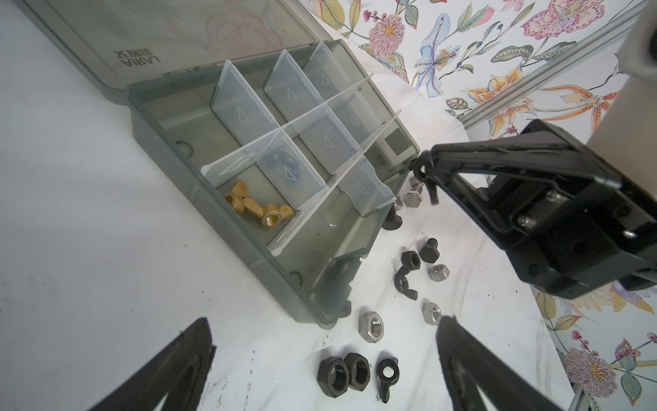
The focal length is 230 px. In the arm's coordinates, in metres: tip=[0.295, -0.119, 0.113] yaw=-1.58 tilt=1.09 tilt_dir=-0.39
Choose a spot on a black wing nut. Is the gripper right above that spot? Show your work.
Black wing nut: at (284, 167)
Where the gripper would land: (239, 334)
Error right in the image ≈ 0.009 m
Error up in the image ≈ 0.124 m
Image right, in the arm's axes = (cos(yaw), sin(yaw)) = (cos(-1.58), sin(-1.58)) = (-0.009, -1.000)
Image up, in the arm's axes = (-sin(yaw), cos(yaw)) = (1.000, -0.009)
Move = error right * image right + error up * image up = 0.009 * (-0.009, -1.000) + 0.124 * (1.000, -0.009) = (0.124, -0.010) m
Target = tip + move = (0.295, -0.119) + (0.124, -0.010) = (0.419, -0.129) m
Length of the move = sqrt(0.124^2 + (-0.010)^2) = 0.124 m
Lined up (within 0.02 m)? 0.124 >= 0.02, so no
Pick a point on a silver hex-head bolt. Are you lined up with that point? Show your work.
Silver hex-head bolt: at (414, 199)
Where the gripper would land: (239, 334)
Error right in the image ≈ 0.241 m
Error up in the image ≈ 0.174 m
Image right, in the arm's axes = (cos(yaw), sin(yaw)) = (cos(-1.58), sin(-1.58)) = (-0.009, -1.000)
Image up, in the arm's axes = (-sin(yaw), cos(yaw)) = (1.000, -0.009)
Move = error right * image right + error up * image up = 0.241 * (-0.009, -1.000) + 0.174 * (1.000, -0.009) = (0.172, -0.243) m
Target = tip + move = (0.295, -0.119) + (0.172, -0.243) = (0.467, -0.362) m
Length of the move = sqrt(0.172^2 + (-0.243)^2) = 0.298 m
Lined up (within 0.02 m)? 0.298 >= 0.02, so no
